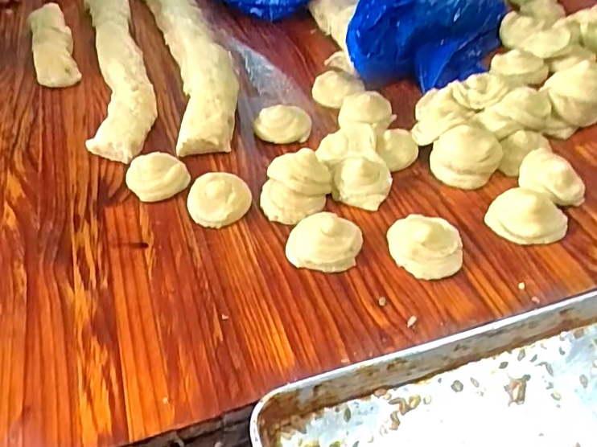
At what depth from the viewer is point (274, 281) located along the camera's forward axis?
60.0 centimetres

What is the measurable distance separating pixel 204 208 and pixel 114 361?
0.693 feet

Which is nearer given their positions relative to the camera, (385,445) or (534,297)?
(385,445)

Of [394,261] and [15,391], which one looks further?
[394,261]

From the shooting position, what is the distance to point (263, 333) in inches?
21.88

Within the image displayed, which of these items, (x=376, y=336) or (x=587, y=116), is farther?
(x=587, y=116)

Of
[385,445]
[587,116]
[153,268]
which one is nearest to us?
[385,445]

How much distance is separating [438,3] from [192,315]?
2.301ft

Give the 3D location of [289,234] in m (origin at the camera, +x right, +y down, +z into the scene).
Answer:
(-0.011, 0.013, 0.652)

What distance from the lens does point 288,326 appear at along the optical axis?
555 mm

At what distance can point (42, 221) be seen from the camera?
0.679 meters

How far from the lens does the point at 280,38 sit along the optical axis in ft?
3.507

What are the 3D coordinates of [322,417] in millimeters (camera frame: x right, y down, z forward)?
(24, 193, 524)

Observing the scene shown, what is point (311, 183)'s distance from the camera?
0.663m

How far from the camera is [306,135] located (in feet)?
2.638

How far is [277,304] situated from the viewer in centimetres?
57.7

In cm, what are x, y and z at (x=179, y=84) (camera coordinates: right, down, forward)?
(-20.6, -23.9, 91.0)

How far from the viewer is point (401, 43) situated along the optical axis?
884 mm

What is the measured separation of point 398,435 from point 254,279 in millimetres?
226

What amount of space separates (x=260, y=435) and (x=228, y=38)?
2.579ft

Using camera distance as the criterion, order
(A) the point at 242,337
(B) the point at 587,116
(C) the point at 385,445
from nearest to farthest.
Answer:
(C) the point at 385,445 < (A) the point at 242,337 < (B) the point at 587,116

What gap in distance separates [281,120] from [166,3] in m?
0.524

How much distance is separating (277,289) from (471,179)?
303mm
